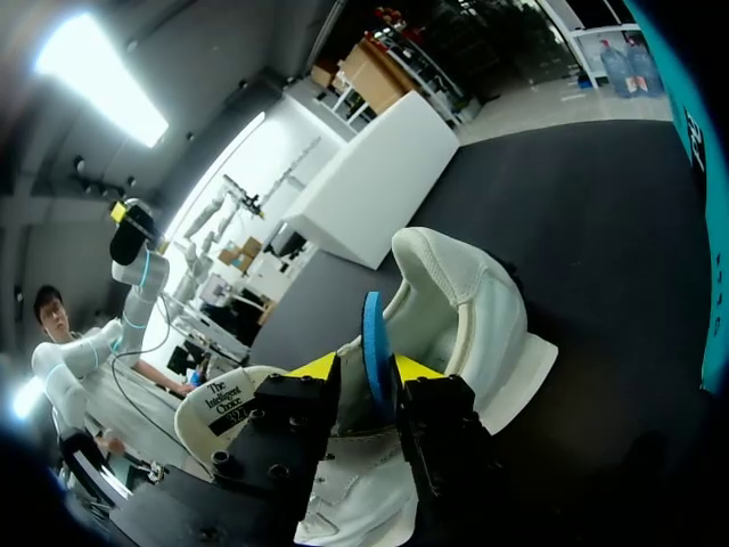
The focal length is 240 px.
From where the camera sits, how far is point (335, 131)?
174.32 inches

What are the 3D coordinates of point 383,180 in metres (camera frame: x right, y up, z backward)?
(0.025, 0.132, -0.344)

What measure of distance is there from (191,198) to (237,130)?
1596mm

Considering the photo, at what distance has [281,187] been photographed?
3983 mm

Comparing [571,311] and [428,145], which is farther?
[428,145]

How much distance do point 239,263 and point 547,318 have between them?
14.543 feet

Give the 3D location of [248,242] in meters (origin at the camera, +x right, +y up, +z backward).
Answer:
(-2.092, 0.473, -3.930)

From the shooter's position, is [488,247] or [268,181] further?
[268,181]

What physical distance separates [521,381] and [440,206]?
0.889ft

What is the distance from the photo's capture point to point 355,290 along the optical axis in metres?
0.380

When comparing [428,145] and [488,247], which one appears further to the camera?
[428,145]

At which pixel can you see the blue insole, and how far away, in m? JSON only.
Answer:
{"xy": [375, 335], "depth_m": 0.106}

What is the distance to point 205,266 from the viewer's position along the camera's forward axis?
1508mm

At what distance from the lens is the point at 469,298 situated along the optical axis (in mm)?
98

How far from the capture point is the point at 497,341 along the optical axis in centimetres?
10.0

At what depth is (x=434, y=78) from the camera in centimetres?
240.6

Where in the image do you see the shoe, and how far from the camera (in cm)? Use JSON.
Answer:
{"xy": [478, 309], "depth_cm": 9.8}

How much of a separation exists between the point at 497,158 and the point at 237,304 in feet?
14.780

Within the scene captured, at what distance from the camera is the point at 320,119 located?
4259 millimetres
